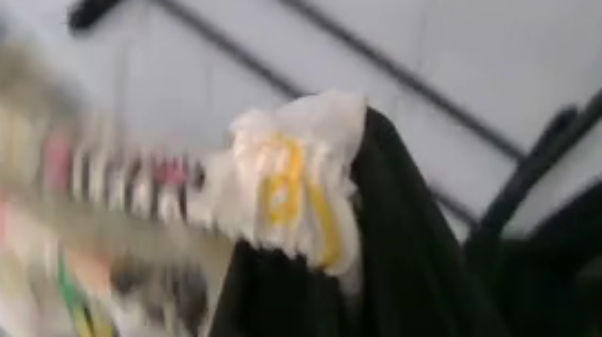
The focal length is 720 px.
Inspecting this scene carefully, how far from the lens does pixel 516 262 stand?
610 millimetres

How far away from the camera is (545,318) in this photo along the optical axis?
58.1 cm

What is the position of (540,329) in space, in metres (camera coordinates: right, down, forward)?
(0.187, 0.126, 0.579)

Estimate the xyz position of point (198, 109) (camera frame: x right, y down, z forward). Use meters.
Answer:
(-0.165, -0.094, 1.139)

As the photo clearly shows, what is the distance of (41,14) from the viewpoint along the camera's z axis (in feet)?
3.867

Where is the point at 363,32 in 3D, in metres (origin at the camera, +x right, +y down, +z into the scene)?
(0.104, -0.234, 1.232)

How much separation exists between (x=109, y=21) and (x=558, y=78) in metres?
0.764

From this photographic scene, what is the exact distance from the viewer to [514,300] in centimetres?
58.9

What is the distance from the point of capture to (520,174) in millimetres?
1041

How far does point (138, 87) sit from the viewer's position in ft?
3.753

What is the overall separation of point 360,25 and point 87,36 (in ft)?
1.515

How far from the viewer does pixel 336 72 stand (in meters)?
1.195

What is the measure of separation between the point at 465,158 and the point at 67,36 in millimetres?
677

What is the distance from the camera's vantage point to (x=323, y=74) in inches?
46.84

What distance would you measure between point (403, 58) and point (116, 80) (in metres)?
0.477

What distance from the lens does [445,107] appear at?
3.897 ft
